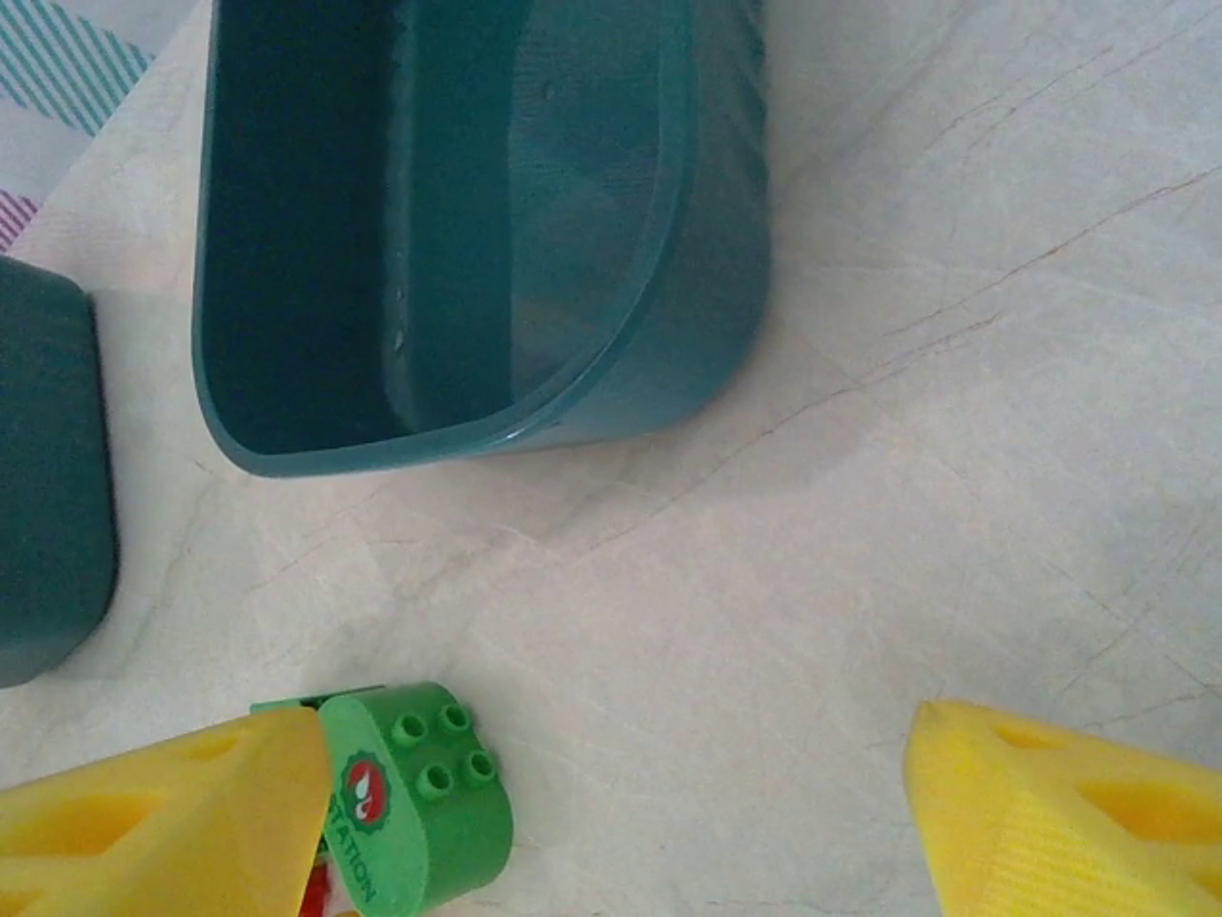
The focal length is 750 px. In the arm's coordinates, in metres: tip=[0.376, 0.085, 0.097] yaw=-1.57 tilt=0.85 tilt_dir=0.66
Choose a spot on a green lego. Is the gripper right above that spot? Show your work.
Green lego: pixel (417, 830)
Going straight down, the gripper lands at: (842, 679)
Error right in the image ≈ -0.101 m
Error up in the image ≈ -0.040 m
Image right, in the arm's axes = (cos(yaw), sin(yaw)) = (cos(-1.57), sin(-1.57)) = (0.001, -1.000)
Image up, in the arm's axes = (-sin(yaw), cos(yaw)) = (1.000, 0.001)
Move = error right × image right + error up × image up = -0.101 × (0.001, -1.000) + (-0.040) × (1.000, 0.001) = (-0.040, 0.101) m
Target = tip + move = (0.376, 0.085) + (-0.040, 0.101) = (0.336, 0.186) m
Length of the move = √((-0.040)² + 0.101²) = 0.109 m
Lined up (within 0.02 m)? 0.109 ≥ 0.02, so no
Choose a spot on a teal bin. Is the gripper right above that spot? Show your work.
Teal bin: pixel (58, 511)
Going straight down, the gripper lands at: (842, 679)
Error right in the image ≈ -0.366 m
Error up in the image ≈ 0.060 m
Image right, in the arm's axes = (cos(yaw), sin(yaw)) = (cos(-1.57), sin(-1.57)) = (0.001, -1.000)
Image up, in the arm's axes = (-sin(yaw), cos(yaw)) = (1.000, 0.001)
Move = error right × image right + error up × image up = -0.366 × (0.001, -1.000) + 0.060 × (1.000, 0.001) = (0.060, 0.366) m
Target = tip + move = (0.376, 0.085) + (0.060, 0.366) = (0.436, 0.451) m
Length of the move = √(0.060² + 0.366²) = 0.371 m
Lined up (within 0.02 m)? 0.371 ≥ 0.02, so no
